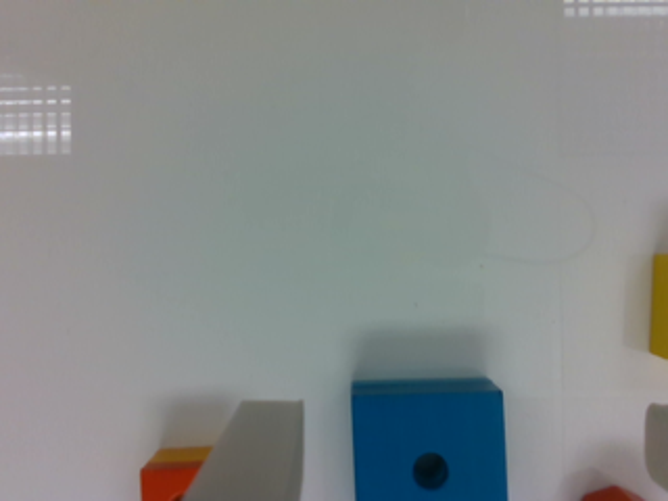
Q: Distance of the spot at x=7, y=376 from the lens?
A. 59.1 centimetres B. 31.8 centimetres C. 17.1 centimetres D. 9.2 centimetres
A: B.
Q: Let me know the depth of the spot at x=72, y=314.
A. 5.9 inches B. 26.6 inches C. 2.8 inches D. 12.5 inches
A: D.
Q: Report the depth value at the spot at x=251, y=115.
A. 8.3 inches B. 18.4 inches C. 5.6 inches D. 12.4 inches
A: D.
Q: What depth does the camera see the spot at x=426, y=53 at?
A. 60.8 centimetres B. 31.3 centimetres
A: B.
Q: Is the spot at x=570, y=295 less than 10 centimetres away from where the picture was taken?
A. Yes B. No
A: B.
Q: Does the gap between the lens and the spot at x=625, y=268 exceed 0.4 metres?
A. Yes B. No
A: B.
